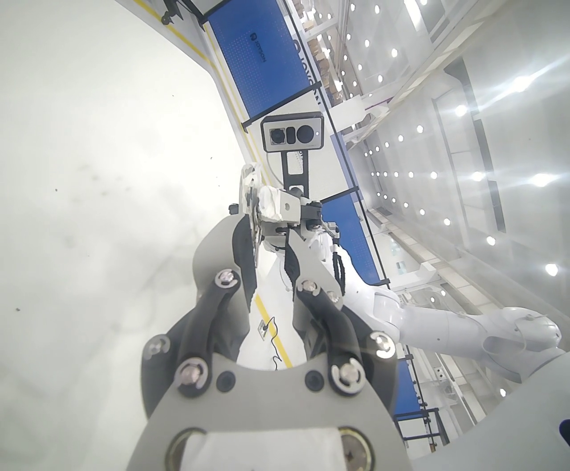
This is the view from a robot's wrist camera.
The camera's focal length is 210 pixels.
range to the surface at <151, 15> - 1.67 m
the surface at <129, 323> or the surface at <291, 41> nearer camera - the surface at <129, 323>
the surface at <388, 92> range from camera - 5.36 m
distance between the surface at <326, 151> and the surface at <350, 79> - 5.16 m
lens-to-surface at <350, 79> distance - 6.21 m
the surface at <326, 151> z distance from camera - 2.83 m
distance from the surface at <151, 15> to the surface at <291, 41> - 1.63 m
